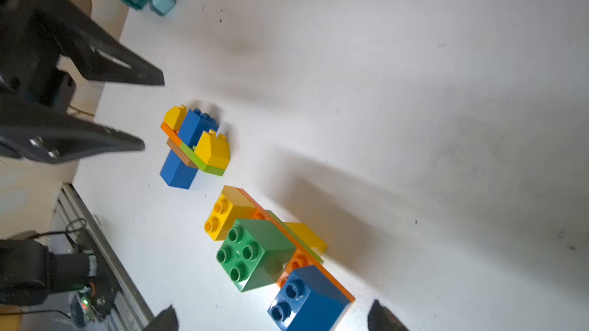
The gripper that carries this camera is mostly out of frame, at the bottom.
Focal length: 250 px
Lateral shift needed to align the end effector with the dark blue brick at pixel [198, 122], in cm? left: 8.9 cm
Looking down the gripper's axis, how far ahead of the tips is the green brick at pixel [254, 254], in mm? 57 mm
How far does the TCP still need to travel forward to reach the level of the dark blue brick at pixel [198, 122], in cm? 24.9 cm
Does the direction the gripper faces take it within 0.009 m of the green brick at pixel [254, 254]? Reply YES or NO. NO
